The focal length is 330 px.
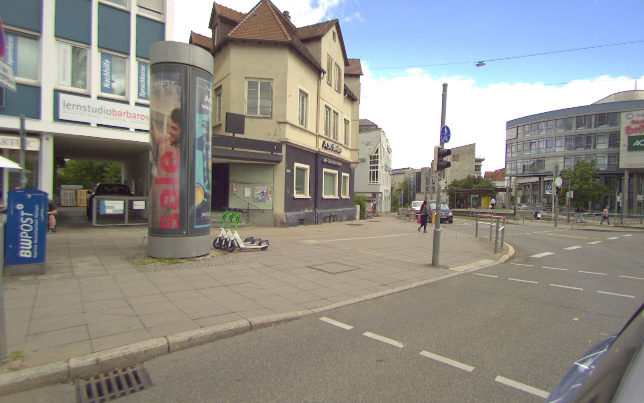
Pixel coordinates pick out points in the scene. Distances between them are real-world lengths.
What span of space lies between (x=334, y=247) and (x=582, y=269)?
6.22 m

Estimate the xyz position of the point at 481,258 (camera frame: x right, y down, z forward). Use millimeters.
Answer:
(4362, 1563, 8872)

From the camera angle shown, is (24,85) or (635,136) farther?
(635,136)

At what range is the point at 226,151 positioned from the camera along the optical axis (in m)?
14.0

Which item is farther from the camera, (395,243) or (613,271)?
(395,243)

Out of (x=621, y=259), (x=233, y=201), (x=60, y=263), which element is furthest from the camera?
(x=233, y=201)

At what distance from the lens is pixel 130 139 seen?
1210 centimetres

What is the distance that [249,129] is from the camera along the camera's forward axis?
53.4 ft

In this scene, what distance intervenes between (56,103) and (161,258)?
24.5ft

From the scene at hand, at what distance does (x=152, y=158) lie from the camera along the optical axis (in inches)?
305

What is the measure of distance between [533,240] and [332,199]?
1153 centimetres

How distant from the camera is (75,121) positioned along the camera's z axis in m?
11.2

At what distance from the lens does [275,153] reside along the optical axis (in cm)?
1543

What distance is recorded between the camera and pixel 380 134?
131 feet

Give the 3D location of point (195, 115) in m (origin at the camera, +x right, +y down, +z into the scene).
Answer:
(-2.83, -1.84, 7.73)

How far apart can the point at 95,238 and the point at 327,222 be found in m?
13.2

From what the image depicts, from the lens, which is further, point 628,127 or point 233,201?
point 628,127

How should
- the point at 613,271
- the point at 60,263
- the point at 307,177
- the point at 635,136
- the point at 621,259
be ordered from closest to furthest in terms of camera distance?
the point at 60,263 < the point at 613,271 < the point at 621,259 < the point at 307,177 < the point at 635,136

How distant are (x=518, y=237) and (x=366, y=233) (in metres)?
6.67

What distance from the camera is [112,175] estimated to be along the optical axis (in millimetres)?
25773

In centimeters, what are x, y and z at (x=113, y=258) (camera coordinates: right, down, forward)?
(-457, 131, 746)

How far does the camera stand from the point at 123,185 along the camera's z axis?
15347mm

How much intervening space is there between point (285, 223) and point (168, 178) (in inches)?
361
